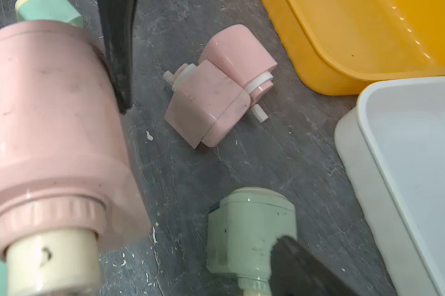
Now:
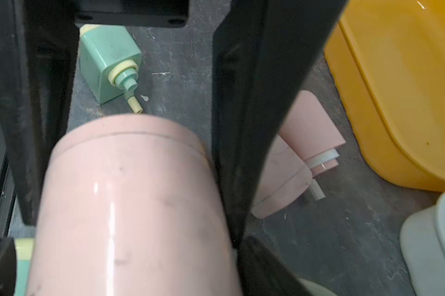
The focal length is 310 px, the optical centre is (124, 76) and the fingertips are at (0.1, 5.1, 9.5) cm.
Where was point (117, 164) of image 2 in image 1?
[6, 57]
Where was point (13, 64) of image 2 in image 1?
out of view
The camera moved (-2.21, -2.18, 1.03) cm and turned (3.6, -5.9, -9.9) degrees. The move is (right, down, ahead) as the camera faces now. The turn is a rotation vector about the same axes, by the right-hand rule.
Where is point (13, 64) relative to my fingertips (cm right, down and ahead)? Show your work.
Same point in image 1: out of view, so can't triangulate
Depth by eye ≈ 8.8 cm
Right of the camera = (x - centre x) * depth / focal length = (13 - 124) * 8.8 / 310 = -3.2 cm
Down from the camera = (y - centre y) * depth / focal length = (64 - 76) * 8.8 / 310 = -0.3 cm
Offset = (right, down, depth) - fingertips = (-3.2, -0.3, 8.8) - (0.1, 5.1, 9.5) = (-3.3, -5.4, -0.7) cm
Would closing now pinch that exact spot? no
